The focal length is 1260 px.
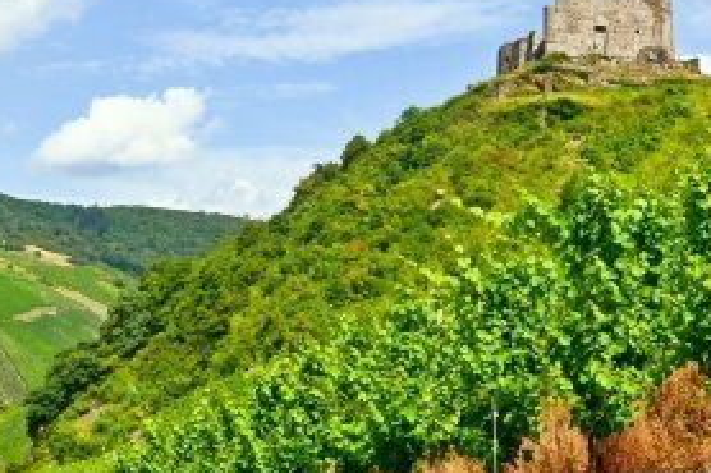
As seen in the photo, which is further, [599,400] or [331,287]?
[331,287]

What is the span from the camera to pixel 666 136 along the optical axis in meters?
77.1

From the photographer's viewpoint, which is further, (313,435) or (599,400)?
(313,435)

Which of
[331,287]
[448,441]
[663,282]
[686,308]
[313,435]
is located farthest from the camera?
[331,287]

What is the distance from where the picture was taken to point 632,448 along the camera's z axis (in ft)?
67.4

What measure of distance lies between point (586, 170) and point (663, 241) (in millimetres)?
2181

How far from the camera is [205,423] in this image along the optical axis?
4034 centimetres

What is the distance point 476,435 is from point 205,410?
18693 millimetres

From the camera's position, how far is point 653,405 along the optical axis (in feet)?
75.1

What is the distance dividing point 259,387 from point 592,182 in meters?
16.5

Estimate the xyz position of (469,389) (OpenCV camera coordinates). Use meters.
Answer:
(2.24, 3.00, 24.89)

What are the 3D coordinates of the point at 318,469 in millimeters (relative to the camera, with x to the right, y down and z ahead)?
(-870, 5510, 30386)

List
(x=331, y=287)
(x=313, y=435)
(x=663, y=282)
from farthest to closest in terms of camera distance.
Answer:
(x=331, y=287), (x=313, y=435), (x=663, y=282)

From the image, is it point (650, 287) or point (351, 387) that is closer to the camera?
point (650, 287)

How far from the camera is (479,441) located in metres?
24.1

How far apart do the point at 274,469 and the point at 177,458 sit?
11908mm

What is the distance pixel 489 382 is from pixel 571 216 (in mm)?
3332

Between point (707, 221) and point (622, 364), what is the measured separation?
9.29ft

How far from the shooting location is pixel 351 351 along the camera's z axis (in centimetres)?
3331

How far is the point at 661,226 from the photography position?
2278 cm

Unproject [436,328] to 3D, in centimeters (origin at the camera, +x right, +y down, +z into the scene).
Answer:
(186, 211, 2913)

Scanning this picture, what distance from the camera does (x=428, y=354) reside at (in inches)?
1123

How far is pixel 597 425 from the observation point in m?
20.7
